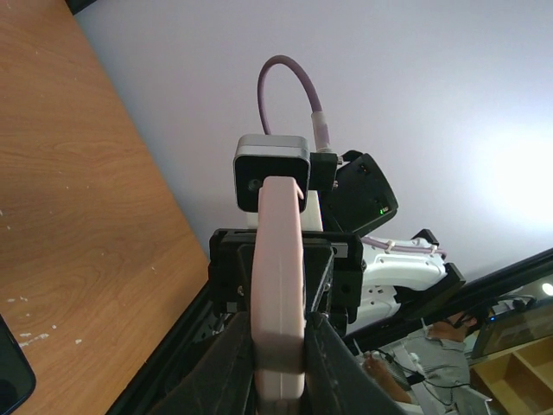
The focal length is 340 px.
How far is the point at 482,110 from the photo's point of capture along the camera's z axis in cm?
72.4

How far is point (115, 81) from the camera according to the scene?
2.573ft

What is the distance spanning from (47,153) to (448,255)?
80.1 centimetres

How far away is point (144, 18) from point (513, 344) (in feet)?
3.737

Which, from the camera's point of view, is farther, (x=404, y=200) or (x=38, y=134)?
(x=404, y=200)

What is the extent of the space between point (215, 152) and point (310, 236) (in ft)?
1.982

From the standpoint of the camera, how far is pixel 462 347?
0.773m

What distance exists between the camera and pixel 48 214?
0.408m

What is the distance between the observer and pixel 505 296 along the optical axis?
0.744 metres

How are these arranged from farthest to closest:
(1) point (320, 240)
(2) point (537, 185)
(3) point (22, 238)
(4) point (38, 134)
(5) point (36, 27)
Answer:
(2) point (537, 185) → (5) point (36, 27) → (4) point (38, 134) → (3) point (22, 238) → (1) point (320, 240)

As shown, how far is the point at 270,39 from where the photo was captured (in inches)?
29.39

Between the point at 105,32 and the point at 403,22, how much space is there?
669 millimetres

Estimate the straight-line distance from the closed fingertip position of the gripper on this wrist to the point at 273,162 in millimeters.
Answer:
106

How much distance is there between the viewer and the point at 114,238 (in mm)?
507

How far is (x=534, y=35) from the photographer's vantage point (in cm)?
69.7

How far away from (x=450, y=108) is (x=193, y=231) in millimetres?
646

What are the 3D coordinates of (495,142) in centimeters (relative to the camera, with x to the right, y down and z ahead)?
(48.4, -14.5, 73.0)

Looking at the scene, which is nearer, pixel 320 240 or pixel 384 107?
pixel 320 240

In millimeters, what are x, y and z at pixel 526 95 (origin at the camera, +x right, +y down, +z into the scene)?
(539, -241, 712)

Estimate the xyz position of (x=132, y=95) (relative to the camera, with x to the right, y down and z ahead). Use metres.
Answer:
(-0.330, -0.264, 0.785)

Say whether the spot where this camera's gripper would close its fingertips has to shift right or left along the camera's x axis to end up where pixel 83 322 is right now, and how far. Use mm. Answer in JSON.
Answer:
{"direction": "left", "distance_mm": 219}

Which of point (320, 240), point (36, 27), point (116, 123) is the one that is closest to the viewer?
point (320, 240)

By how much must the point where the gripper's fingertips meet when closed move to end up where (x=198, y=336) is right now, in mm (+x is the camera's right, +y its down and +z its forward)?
(-130, 184, 480)

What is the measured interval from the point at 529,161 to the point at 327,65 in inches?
19.23

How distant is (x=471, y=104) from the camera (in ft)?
2.376

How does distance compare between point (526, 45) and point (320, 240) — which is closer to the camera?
point (320, 240)

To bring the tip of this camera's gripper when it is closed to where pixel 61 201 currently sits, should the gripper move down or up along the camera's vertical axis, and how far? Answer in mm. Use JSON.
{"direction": "up", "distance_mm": 45}
